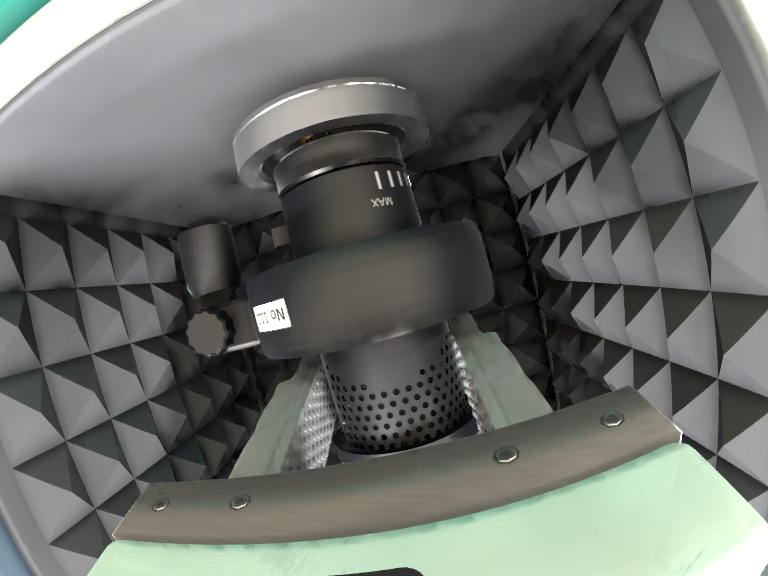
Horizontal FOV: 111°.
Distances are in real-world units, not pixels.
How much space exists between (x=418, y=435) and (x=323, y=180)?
9.8cm

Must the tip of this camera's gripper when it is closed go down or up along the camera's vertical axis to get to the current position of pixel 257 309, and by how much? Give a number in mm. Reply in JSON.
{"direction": "up", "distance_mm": 22}

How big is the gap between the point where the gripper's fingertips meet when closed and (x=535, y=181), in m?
0.14

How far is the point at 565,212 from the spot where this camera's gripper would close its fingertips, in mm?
114

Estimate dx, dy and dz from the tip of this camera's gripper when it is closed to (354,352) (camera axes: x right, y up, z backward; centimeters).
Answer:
(-1.4, 0.6, 4.4)

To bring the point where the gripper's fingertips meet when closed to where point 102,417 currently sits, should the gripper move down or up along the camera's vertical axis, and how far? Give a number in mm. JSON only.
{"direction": "down", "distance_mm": 26}

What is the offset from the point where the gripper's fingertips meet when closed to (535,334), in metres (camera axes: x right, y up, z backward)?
(0.117, -0.008, -0.116)

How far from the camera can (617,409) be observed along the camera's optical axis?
0.206 ft

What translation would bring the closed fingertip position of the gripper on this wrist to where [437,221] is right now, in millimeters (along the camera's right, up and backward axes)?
(37, 80, -116)

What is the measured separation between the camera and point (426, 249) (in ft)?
0.39

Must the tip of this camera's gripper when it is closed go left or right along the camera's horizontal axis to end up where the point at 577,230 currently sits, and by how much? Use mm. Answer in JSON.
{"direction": "right", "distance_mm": 96}

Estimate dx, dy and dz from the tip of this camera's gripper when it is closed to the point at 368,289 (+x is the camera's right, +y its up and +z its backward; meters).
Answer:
(-0.008, 0.029, 0.069)

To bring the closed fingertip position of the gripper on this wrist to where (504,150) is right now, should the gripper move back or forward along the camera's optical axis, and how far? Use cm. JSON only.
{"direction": "forward", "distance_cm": 8.9}

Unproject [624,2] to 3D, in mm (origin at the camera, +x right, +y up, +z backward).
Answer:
(78, 93, -89)

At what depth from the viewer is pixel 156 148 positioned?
0.414 feet

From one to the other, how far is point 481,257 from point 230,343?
10.0 centimetres

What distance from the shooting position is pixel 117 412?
14.6 centimetres

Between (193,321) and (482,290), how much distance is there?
4.24 inches

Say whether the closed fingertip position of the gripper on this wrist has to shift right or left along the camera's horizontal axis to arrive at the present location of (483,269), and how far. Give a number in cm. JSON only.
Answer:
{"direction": "right", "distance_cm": 3.1}

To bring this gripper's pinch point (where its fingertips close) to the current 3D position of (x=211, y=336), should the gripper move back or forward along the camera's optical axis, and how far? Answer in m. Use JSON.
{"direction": "back", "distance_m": 0.043}
